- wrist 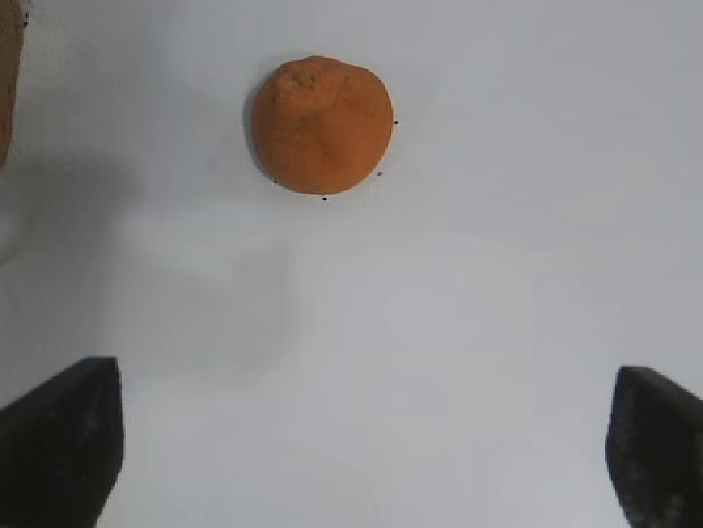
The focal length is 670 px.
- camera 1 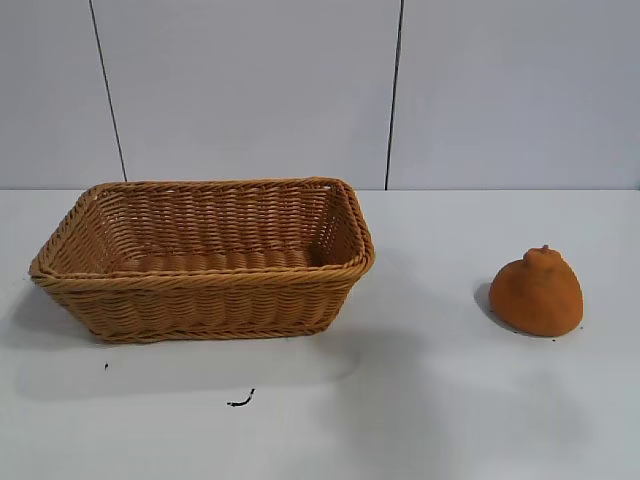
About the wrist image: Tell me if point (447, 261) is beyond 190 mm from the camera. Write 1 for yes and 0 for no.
1

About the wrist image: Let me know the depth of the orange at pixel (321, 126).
377 mm

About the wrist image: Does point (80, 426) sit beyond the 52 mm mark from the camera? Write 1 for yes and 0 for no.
1

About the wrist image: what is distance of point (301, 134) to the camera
380 mm

